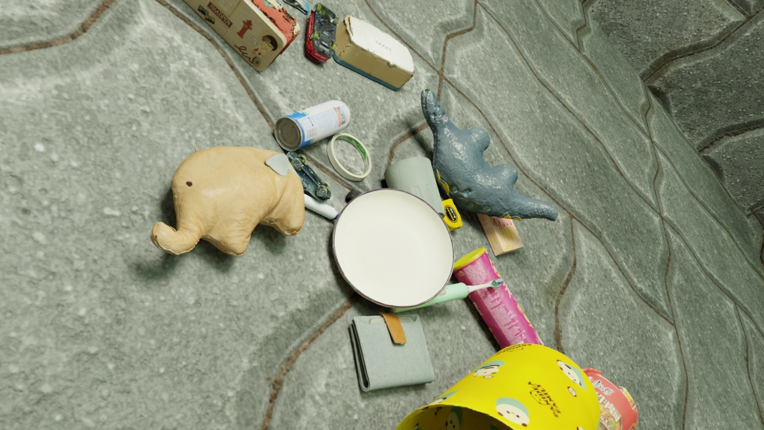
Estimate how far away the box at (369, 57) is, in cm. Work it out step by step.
Edges: (335, 34), (414, 72)
True size across the line of sight ≈ 16.9 cm
Size in the image = √((414 - 335)² + (72 - 34)²) = 88 px
Focal length ≈ 550 px
Distance from the camera = focal length × true size / size in the image = 550 × 16.9 / 88 = 105.6 cm
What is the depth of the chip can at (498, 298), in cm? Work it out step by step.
Edges: (467, 254), (522, 343)
True size across the line of sight ≈ 18.5 cm
Size in the image = √((522 - 467)² + (343 - 254)²) = 105 px
Distance from the camera = focal length × true size / size in the image = 550 × 18.5 / 105 = 96.9 cm
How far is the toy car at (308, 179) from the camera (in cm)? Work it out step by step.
Edges: (287, 152), (327, 200)
True size across the line of sight ≈ 9.2 cm
Size in the image = √((327 - 287)² + (200 - 152)²) = 62 px
Distance from the camera = focal length × true size / size in the image = 550 × 9.2 / 62 = 81.6 cm
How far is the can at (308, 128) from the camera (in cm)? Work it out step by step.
Edges: (275, 138), (349, 109)
True size across the line of sight ≈ 12.5 cm
Size in the image = √((349 - 275)² + (138 - 109)²) = 79 px
Distance from the camera = focal length × true size / size in the image = 550 × 12.5 / 79 = 87.0 cm
